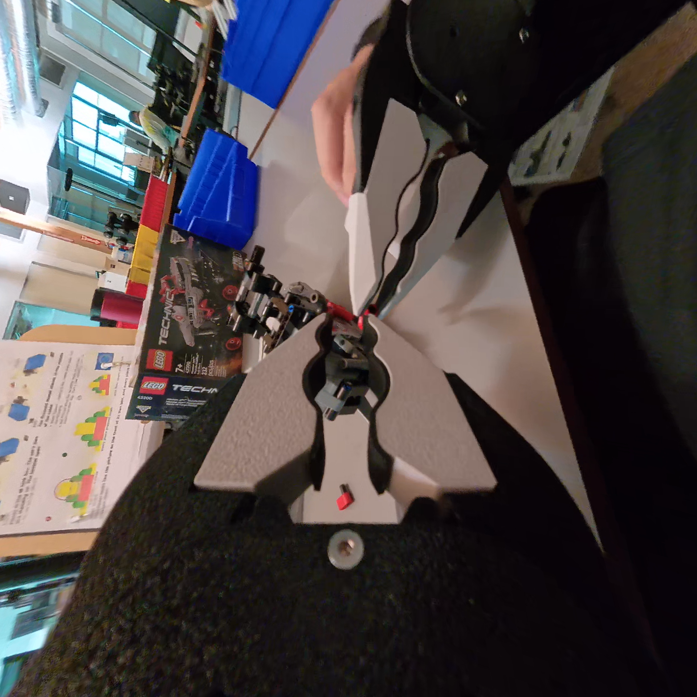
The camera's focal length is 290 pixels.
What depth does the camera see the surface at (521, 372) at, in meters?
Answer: Around 0.163 meters.
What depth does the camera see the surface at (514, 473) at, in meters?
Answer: Around 0.067 meters.
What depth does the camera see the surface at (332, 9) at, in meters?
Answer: Around 0.454 meters.
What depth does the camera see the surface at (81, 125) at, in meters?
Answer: Around 4.999 meters.
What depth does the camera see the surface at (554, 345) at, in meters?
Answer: Around 0.158 meters.
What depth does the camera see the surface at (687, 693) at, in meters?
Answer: Around 0.111 meters.
